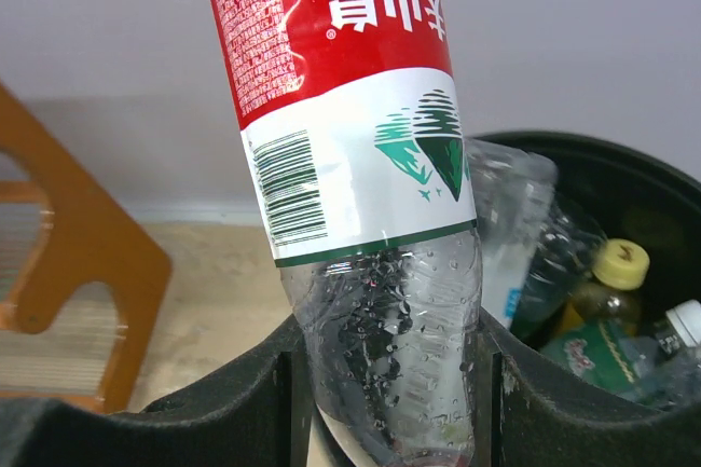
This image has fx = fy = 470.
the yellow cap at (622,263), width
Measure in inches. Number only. 1.2
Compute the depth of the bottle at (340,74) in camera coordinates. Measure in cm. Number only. 10.4
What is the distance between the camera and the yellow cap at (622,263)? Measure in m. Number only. 0.286
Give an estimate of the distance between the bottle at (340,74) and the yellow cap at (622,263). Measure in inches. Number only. 9.5
